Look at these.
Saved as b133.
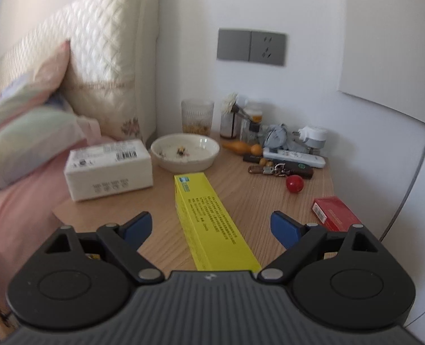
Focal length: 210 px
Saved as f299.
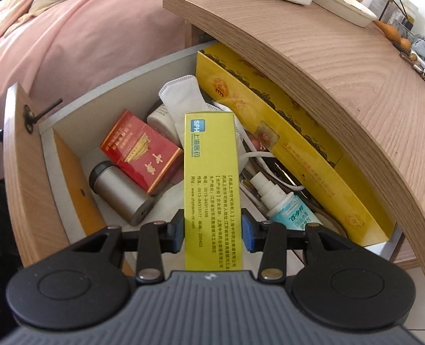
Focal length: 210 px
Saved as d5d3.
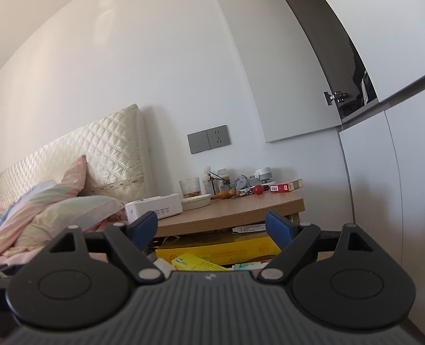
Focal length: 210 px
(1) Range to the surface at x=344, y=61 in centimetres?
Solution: About 72.4 centimetres.
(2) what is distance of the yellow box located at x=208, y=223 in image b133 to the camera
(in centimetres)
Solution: The depth is 19.8 centimetres.
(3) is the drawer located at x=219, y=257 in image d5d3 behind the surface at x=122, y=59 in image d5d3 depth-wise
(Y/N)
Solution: N.
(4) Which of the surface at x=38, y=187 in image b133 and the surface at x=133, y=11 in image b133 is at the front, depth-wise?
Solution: That's the surface at x=38, y=187 in image b133.
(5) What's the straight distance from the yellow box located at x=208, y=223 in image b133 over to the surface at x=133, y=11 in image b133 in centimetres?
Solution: Roughly 55.5 centimetres.
